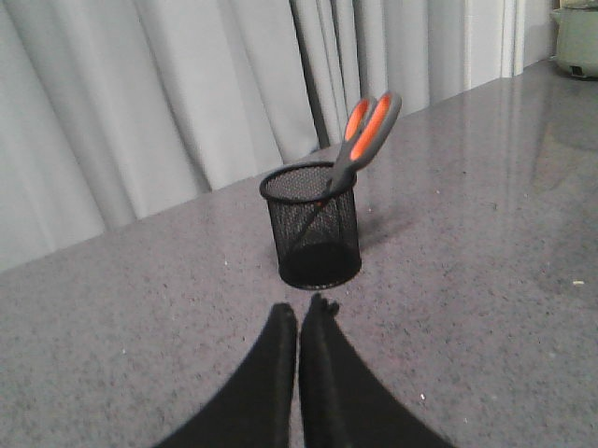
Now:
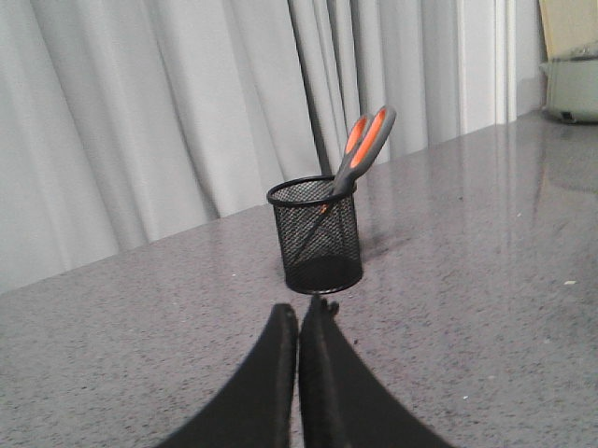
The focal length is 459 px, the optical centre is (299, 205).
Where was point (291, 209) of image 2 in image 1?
[286, 206]
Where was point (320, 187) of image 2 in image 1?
[316, 174]
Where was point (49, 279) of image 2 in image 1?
[33, 262]
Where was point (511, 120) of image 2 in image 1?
[517, 73]
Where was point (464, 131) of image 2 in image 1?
[468, 86]
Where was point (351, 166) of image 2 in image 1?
[351, 158]
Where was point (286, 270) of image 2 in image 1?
[280, 261]
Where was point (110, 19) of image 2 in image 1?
out of view
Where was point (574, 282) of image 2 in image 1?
[582, 282]
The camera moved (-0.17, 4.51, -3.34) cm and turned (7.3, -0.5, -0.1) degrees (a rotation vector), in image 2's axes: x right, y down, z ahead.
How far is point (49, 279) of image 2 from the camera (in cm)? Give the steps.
In image 1: (33, 262)
Lens distortion: small
Corrected for the turn = (33, 262) rotated by (-7.3, 0.5, 0.1) degrees = (32, 322)
Parallax in y = 322 − 279 = 43 px
Pixels from centre = 322 − 205 = 117 px
Depth = (focal length × move down − pixels from centre × move ahead) / parallax = (459 × 4.51 − 117 × (-3.34)) / 43 = (2070.09 − (-390.78)) / 43 = 2460.87 / 43 = 57.2 cm
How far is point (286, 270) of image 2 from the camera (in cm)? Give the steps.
In image 1: (280, 261)
Lens distortion: small
Corrected for the turn = (280, 261) rotated by (-7.3, 0.5, 0.1) degrees = (283, 322)
Parallax in y = 322 − 270 = 52 px
Pixels from centre = 322 − 205 = 117 px
Depth = (focal length × move down − pixels from centre × move ahead) / parallax = (459 × 4.51 − 117 × (-3.34)) / 52 = (2070.09 − (-390.78)) / 52 = 2460.87 / 52 = 47.3 cm
